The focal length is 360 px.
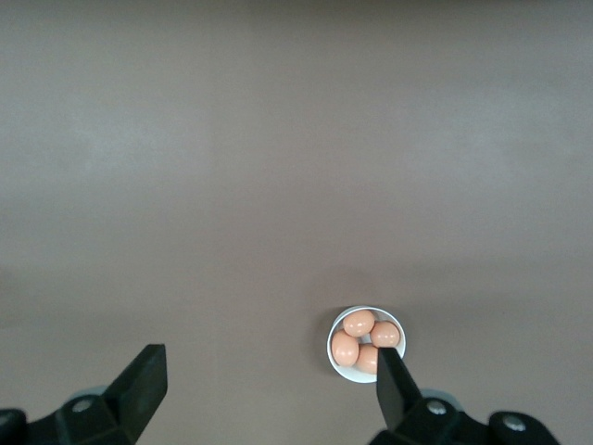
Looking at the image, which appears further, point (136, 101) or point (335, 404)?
point (335, 404)

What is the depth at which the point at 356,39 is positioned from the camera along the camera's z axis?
529 mm

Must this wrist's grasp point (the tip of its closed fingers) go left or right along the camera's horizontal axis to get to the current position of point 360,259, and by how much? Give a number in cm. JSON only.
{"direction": "right", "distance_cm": 10.8}

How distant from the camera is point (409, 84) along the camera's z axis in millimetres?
539

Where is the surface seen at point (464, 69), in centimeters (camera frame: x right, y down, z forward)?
(25.1, -23.5, 53.8)

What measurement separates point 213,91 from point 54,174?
27.3 cm

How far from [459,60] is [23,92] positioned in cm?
65.0

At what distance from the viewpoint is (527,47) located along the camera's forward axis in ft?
1.765

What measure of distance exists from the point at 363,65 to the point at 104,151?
16.15 inches

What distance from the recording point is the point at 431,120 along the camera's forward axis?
0.545m

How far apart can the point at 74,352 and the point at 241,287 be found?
289mm

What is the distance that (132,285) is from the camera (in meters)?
0.559

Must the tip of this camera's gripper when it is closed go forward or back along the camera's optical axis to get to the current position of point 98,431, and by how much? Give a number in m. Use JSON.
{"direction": "back", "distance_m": 0.069}

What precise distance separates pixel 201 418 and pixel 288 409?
14.4 centimetres

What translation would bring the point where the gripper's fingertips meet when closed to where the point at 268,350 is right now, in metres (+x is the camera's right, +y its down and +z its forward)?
(-0.039, 0.145, 0.414)

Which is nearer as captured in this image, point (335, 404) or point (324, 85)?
point (324, 85)

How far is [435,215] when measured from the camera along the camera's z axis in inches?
22.10

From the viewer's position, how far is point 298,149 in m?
0.544

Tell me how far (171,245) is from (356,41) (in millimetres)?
415

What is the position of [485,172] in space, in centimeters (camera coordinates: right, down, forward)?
(29.2, -8.0, 55.6)

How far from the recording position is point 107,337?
22.34 inches

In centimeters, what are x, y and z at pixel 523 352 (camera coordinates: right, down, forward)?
(37.3, 21.4, 59.0)

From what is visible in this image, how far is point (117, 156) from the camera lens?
537mm

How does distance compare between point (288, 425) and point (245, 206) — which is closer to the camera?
point (245, 206)

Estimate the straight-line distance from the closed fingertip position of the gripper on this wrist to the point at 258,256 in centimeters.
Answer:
40.0
